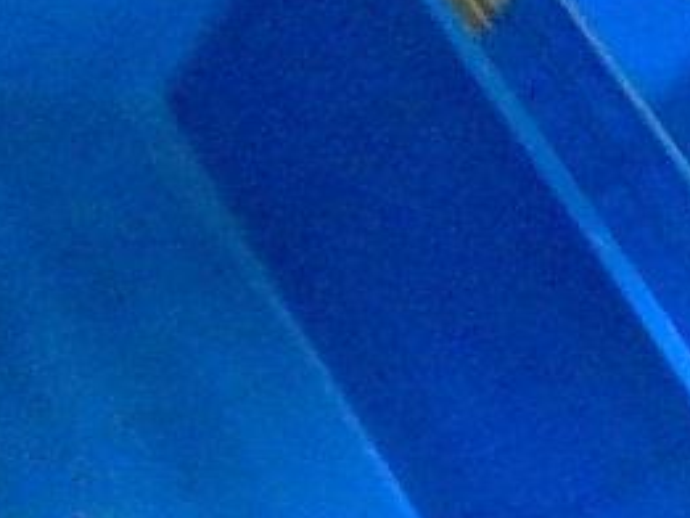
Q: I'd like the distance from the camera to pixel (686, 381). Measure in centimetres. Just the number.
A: 41.7
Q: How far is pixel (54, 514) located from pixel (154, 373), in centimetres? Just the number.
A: 8.8
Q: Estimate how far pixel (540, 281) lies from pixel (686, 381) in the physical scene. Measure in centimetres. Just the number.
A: 7.8
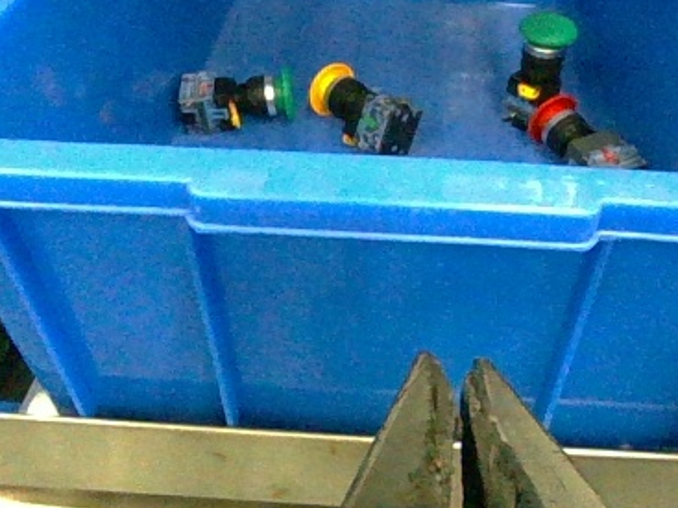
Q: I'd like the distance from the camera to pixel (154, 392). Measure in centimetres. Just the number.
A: 32.9
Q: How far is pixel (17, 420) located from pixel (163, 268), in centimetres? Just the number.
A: 11.0
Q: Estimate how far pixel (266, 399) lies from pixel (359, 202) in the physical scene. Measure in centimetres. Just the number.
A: 14.2
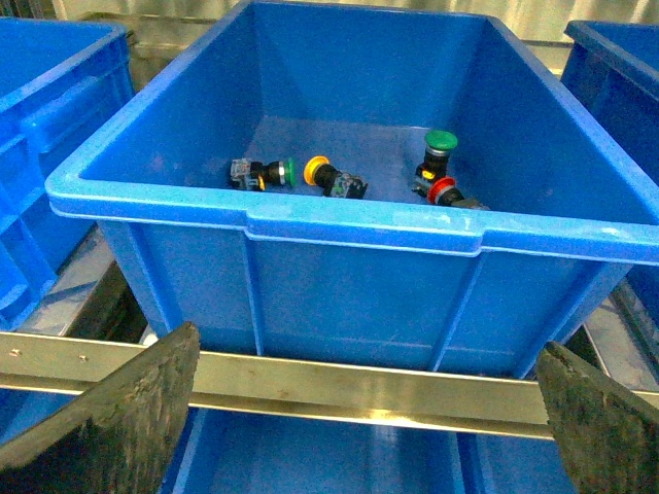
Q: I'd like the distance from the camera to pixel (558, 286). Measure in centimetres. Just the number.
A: 23.7
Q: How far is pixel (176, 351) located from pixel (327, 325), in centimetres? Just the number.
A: 20.1
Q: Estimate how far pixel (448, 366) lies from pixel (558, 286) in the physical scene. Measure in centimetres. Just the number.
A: 10.7
